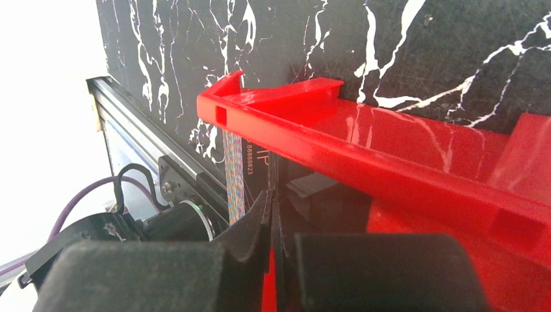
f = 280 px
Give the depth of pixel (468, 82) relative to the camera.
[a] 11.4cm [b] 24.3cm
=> a
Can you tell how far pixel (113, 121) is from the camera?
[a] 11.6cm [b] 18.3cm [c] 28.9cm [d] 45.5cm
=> d
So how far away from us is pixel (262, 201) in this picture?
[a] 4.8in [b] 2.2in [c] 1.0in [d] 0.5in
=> a
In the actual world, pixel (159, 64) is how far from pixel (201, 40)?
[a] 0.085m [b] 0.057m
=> a
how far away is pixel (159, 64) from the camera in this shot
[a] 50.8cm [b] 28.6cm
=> b
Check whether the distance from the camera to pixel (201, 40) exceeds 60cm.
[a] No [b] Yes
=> a
